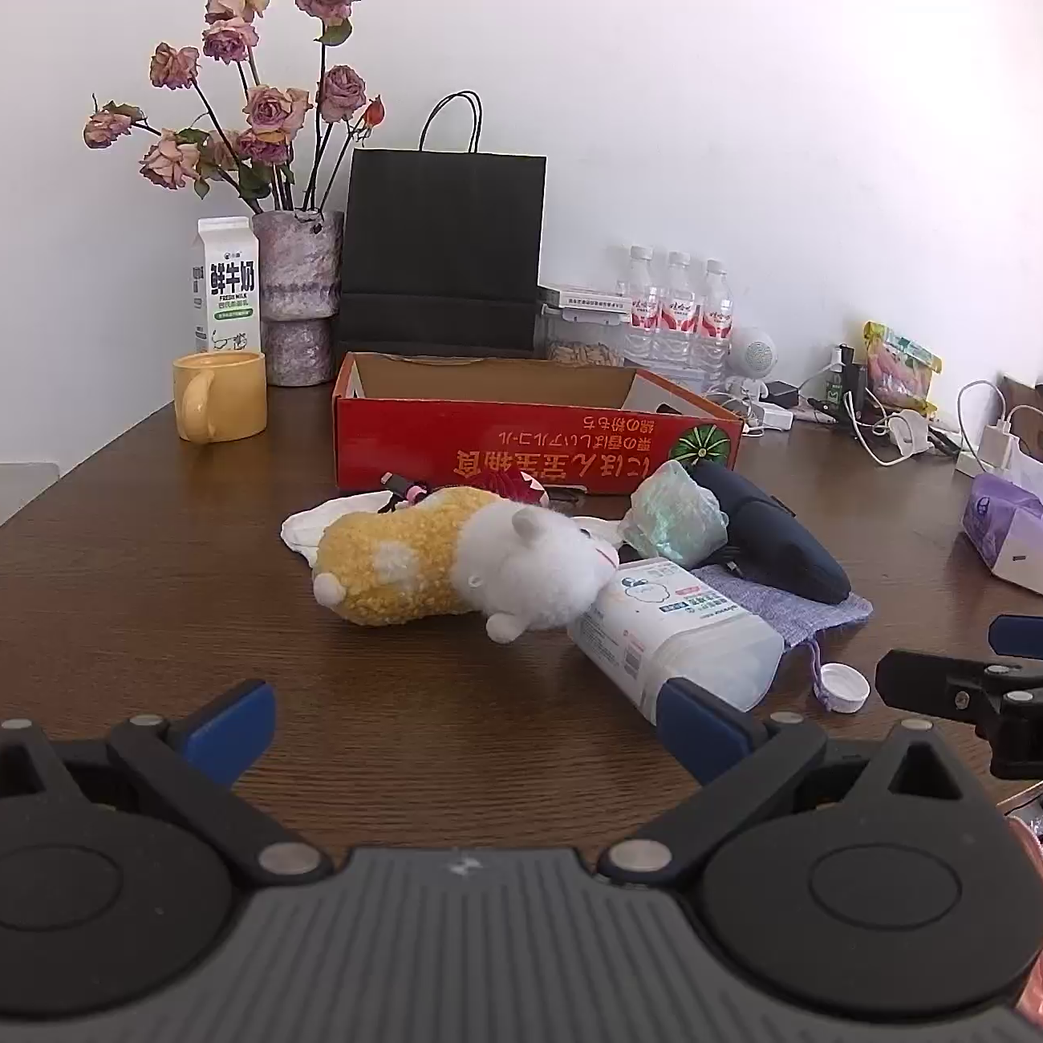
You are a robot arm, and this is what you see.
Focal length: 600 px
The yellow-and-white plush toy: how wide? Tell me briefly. Width-wise, the yellow-and-white plush toy comes in at 59 mm.
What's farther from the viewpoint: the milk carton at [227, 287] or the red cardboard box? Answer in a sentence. Comparing the milk carton at [227, 287] with the red cardboard box, the object at greater depth is the milk carton.
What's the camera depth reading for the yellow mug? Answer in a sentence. The distance from the camera to the yellow mug is 518 mm.
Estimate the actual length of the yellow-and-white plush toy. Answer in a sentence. Measured end to end, the yellow-and-white plush toy is approximately 130 mm.
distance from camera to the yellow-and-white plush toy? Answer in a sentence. Along the camera's viewing axis, the yellow-and-white plush toy is 249 mm out.
